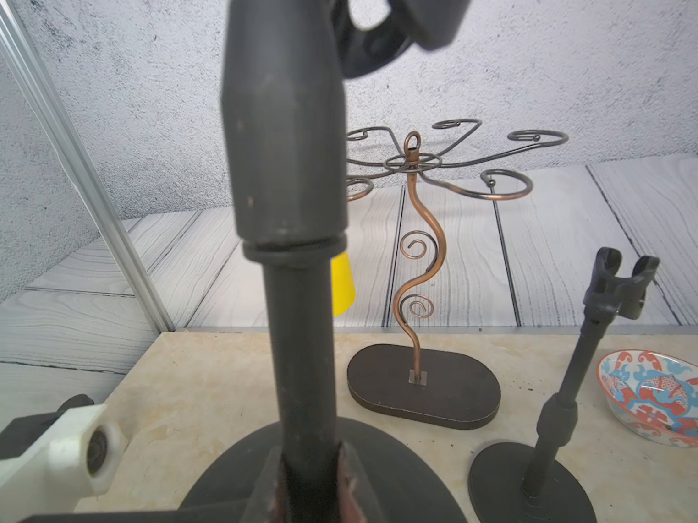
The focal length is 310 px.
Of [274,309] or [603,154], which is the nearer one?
[274,309]

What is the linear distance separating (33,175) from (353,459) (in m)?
0.63

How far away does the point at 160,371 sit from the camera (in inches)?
22.05

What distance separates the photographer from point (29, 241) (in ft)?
1.38

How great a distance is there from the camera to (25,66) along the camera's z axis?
0.42 metres

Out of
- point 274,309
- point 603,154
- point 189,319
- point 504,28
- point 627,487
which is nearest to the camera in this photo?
point 274,309

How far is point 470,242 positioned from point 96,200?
26.35 inches

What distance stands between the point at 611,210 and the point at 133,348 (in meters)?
0.85

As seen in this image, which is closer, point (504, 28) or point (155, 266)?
point (504, 28)

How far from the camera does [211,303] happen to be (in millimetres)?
645

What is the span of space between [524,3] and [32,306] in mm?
773

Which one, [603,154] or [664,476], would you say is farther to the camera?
[603,154]

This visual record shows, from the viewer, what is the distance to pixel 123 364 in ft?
1.83

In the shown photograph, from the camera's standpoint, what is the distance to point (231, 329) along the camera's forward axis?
65.8 centimetres

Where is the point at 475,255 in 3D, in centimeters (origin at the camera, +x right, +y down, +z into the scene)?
(20.7, -0.7, 54.2)

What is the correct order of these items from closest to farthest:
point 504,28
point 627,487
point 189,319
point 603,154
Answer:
point 627,487 → point 504,28 → point 603,154 → point 189,319

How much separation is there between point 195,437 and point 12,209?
418 mm

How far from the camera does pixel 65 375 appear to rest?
448mm

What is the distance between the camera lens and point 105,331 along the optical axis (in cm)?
52.9

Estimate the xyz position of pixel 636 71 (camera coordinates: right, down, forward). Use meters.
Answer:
(0.337, -0.210, 0.422)

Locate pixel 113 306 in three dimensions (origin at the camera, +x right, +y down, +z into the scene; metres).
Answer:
(-0.464, 0.083, 0.551)

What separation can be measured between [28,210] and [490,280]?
75.2cm

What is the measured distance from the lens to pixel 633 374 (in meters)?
0.46
